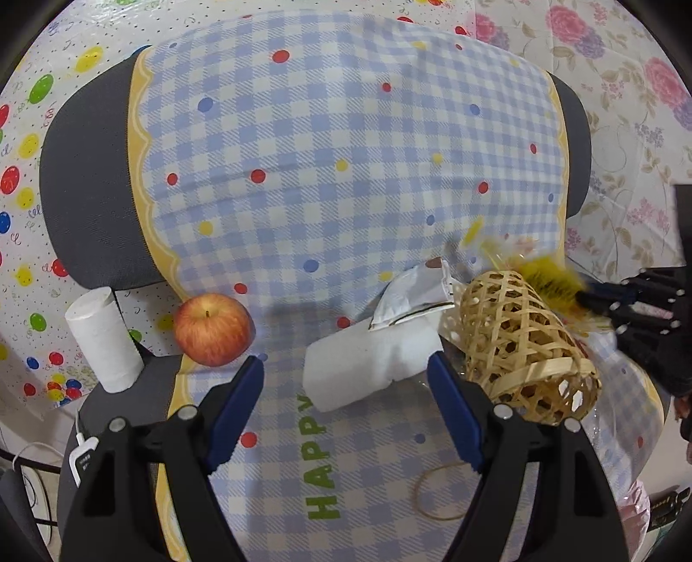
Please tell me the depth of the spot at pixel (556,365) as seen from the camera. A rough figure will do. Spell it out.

Ten centimetres

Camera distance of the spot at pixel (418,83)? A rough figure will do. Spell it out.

Twenty centimetres

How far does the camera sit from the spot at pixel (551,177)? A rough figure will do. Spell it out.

Twenty-nine centimetres

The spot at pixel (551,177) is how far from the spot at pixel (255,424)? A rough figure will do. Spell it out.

Fifty centimetres

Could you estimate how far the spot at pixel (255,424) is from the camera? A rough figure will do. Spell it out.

Twenty centimetres

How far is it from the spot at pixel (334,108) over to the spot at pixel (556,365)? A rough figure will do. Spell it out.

Twenty-four centimetres

